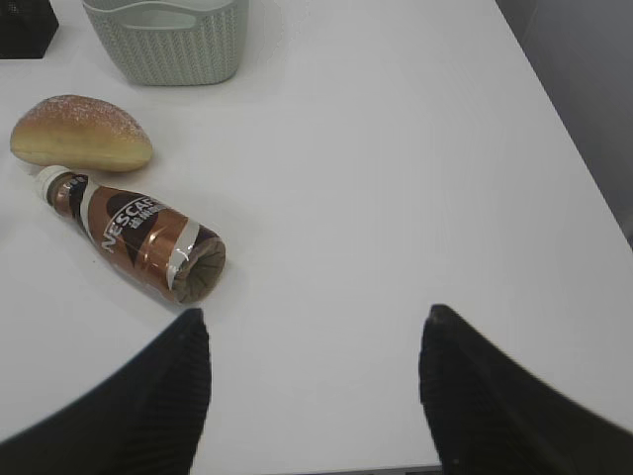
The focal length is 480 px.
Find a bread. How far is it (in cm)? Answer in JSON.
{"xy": [69, 131], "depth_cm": 40.0}
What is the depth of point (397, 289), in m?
0.375
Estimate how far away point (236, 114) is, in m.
0.496
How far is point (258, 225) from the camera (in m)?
0.410
